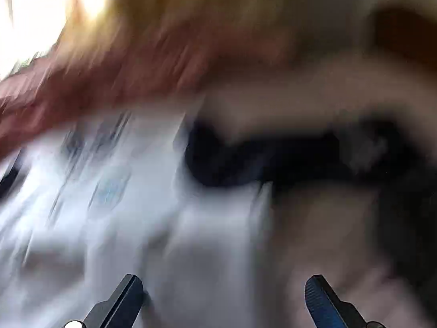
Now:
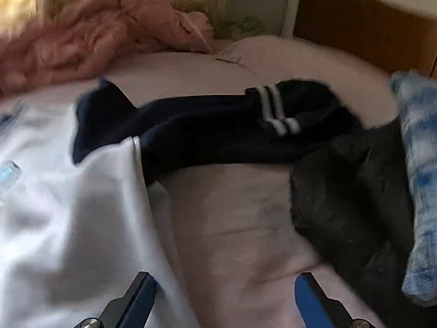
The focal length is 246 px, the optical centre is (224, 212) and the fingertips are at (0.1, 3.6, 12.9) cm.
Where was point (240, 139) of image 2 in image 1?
[325, 169]
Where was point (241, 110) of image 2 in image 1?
[324, 143]
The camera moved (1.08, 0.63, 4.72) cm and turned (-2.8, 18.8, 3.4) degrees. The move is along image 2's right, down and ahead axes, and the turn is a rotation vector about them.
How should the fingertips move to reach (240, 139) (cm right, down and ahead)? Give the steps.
In image 1: (325, 169)
Lens distortion: too large to triangulate
Estimated depth: about 27.1 cm
Right of the camera: about 1.8 cm
Down from the camera: about -8.3 cm
Offset = (right, down, depth) - fingertips = (1.8, -8.3, 27.1) - (0.1, 3.6, 12.9) = (1.7, -11.9, 14.2) cm
Between the fingers? no
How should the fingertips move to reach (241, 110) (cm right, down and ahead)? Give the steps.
In image 1: (324, 143)
Lens distortion: too large to triangulate
Estimated depth: about 29.9 cm
Right of the camera: about 2.1 cm
Down from the camera: about -13.1 cm
Offset = (right, down, depth) - fingertips = (2.1, -13.1, 29.9) - (0.1, 3.6, 12.9) = (2.0, -16.7, 17.0) cm
Between the fingers? no
